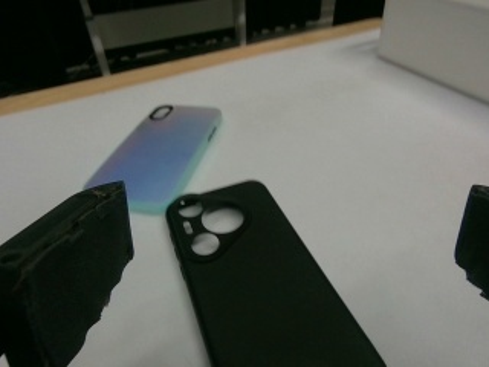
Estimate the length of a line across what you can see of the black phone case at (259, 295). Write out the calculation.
Physical size ≈ 7.5 cm
Edge pixels: (203, 334), (314, 259)
Apparent size = √((314 - 203)² + (334 - 259)²) = 134 px
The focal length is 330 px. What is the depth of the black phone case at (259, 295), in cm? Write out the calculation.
Depth = focal length · physical size / apparent size = 330 · 7.5 / 134 = 18.5 cm
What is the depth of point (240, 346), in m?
0.16
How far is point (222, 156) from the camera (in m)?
0.29
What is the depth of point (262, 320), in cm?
16.8
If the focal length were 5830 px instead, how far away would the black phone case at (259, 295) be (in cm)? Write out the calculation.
Depth = focal length · physical size / apparent size = 5830 · 7.5 / 134 = 326.3 cm
